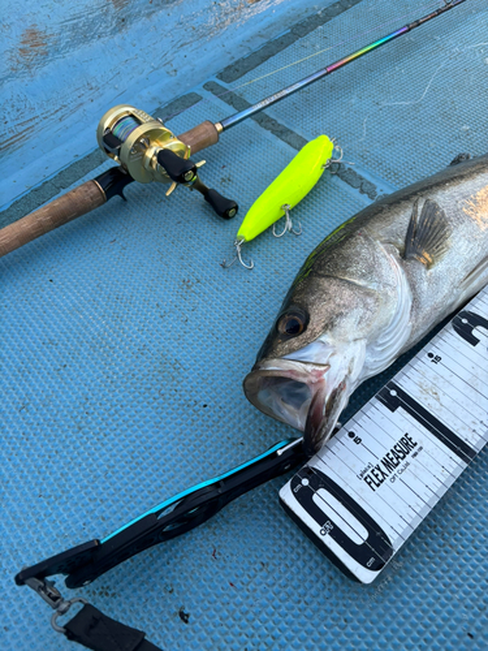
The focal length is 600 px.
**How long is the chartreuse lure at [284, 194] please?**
145 millimetres.

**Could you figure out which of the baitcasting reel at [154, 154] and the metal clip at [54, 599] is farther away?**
The baitcasting reel.

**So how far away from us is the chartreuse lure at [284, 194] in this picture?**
527 millimetres.

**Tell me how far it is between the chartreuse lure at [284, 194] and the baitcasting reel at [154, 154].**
117 millimetres.

